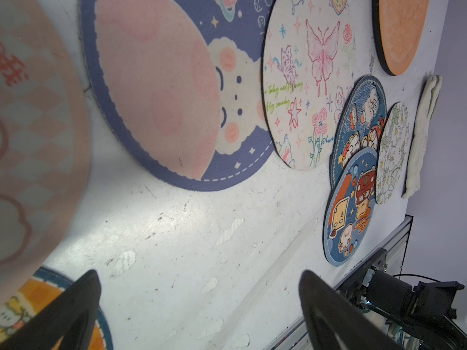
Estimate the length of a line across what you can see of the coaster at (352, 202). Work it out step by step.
Actual span: about 17.9 cm
Edges: (331, 264), (370, 147)
Span in the image = sqrt((370 - 331)^2 + (264 - 147)^2) = 123 px
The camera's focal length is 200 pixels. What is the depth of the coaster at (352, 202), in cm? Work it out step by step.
Depth = focal length * actual span / span in the image = 200 * 17.9 / 123 = 29.1 cm
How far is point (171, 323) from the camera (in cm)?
16.0
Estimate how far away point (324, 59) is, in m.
0.213
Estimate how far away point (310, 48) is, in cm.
19.7
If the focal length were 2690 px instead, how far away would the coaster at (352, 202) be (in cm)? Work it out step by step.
Depth = focal length * actual span / span in the image = 2690 * 17.9 / 123 = 391.5 cm
